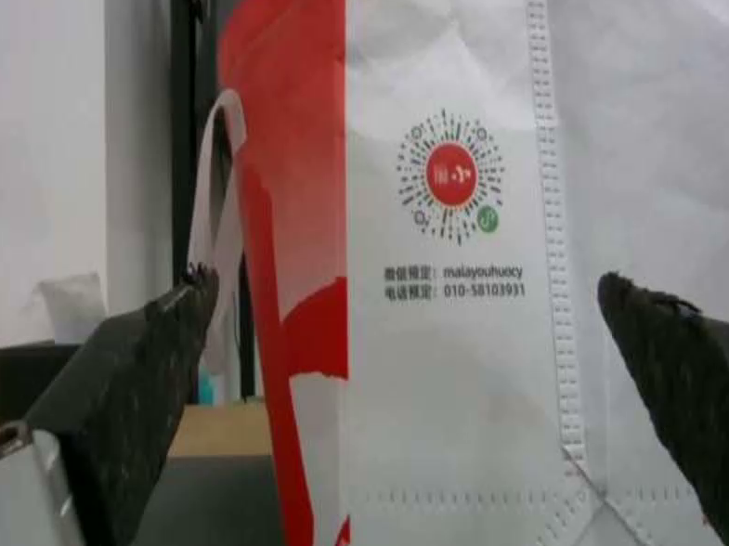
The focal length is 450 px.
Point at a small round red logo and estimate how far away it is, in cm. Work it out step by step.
Location: (450, 177)
Opposite edges: (426, 174), (476, 174)
Apparent size = 476 - 426 = 50 px
Real size ~ 2.1 cm
Depth = focal length * real size / apparent size = 450 * 2.1 / 50 = 18.9 cm
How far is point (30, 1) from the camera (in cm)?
81.9
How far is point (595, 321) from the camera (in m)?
0.183
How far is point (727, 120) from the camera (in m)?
0.195
